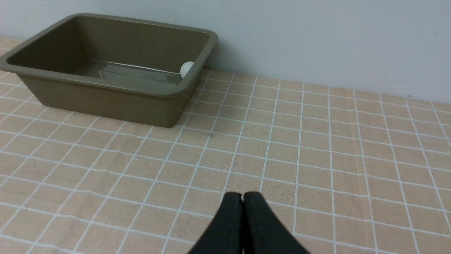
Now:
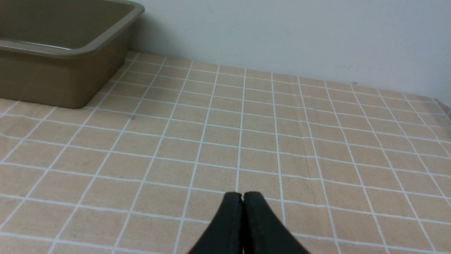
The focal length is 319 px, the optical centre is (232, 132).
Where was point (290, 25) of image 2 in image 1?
[347, 45]
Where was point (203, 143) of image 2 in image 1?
[267, 159]
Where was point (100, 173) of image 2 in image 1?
[191, 185]
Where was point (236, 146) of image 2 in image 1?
[295, 162]
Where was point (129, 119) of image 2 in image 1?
[208, 137]
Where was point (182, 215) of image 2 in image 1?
hidden
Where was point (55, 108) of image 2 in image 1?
[153, 127]
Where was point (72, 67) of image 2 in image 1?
[168, 101]
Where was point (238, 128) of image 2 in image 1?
[297, 145]
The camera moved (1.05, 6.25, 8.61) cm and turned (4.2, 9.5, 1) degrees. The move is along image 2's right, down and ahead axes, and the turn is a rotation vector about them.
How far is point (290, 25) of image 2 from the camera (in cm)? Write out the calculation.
Same point in image 1: (347, 45)
Lens distortion: small
With the camera's turn undone = (347, 45) rotated by (-4.2, -9.5, -1) degrees = (287, 71)
Disparity in y = 71 - 25 = 46 px
Pixels from centre = 71 - 132 = -61 px
Depth = (focal length * move down - pixels from centre * move ahead) / disparity = (319 * 6.25 - (-61) * 8.61) / 46 = (1993.75 - (-525.21)) / 46 = 2518.96 / 46 = 54.8 cm
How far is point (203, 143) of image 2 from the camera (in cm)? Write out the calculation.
Same point in image 1: (267, 159)
Lens distortion: small
With the camera's turn undone = (267, 159) rotated by (-4.2, -9.5, -1) degrees = (215, 182)
Disparity in y = 182 - 143 = 39 px
Pixels from centre = 182 - 132 = 50 px
Depth = (focal length * move down - pixels from centre * move ahead) / disparity = (319 * 6.25 - 50 * 8.61) / 39 = (1993.75 - 430.5) / 39 = 1563.25 / 39 = 40.1 cm
